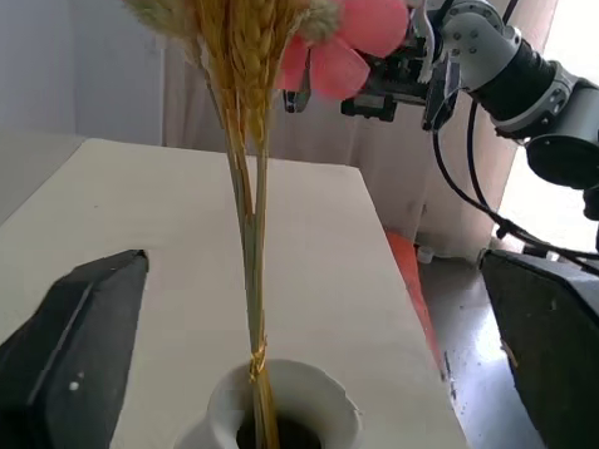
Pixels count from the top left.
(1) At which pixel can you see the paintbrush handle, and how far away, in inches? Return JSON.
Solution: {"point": null, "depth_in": null}
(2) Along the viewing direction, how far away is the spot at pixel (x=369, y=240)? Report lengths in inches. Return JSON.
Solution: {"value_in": 21.4}
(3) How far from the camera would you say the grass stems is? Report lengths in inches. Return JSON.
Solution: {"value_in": 6.2}
